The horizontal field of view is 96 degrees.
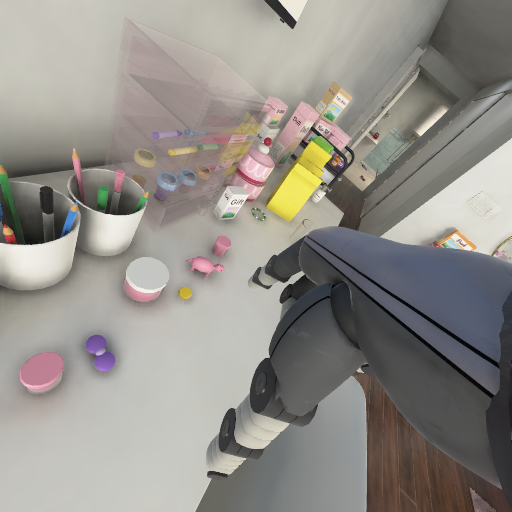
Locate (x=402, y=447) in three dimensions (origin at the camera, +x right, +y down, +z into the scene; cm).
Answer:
(93.5, 122.2, 147.5)

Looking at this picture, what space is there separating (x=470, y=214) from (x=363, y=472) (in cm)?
233.7

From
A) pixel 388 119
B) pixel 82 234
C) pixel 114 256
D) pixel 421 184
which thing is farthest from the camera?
pixel 388 119

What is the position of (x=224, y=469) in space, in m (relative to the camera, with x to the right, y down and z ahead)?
(-0.015, 0.100, 0.108)

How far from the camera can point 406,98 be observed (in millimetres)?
6376

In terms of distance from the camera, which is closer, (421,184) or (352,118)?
(421,184)

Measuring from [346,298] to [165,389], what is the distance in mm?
381

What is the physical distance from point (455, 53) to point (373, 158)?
4.009 metres

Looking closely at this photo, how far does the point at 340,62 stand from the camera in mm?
1354

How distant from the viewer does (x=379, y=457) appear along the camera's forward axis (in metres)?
1.342

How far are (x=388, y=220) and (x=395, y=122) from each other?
239.35 inches

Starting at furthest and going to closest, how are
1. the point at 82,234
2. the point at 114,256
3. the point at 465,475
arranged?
the point at 465,475 > the point at 114,256 > the point at 82,234

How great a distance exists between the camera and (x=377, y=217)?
312.9 cm

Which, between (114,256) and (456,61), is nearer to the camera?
(114,256)

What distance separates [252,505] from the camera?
1.383 feet

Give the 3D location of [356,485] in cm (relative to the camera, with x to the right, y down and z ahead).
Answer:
(14.9, 34.0, 34.3)

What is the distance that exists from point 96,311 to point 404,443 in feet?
6.607

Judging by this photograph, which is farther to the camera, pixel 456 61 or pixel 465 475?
pixel 456 61

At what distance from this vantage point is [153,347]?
0.382 meters

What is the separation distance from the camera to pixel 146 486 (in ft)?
0.935

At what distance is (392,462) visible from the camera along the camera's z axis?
1.369 metres

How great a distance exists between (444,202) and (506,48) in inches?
83.99

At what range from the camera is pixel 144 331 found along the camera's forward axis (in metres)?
0.389
